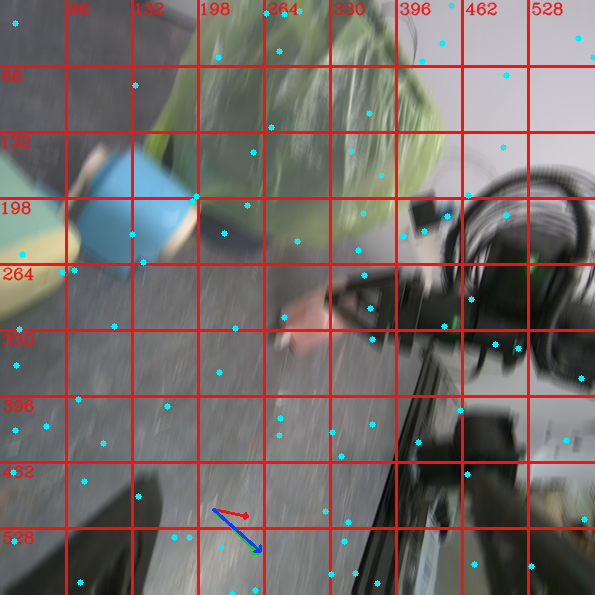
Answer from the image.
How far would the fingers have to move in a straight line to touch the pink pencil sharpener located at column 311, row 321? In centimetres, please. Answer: approximately 29.2 cm
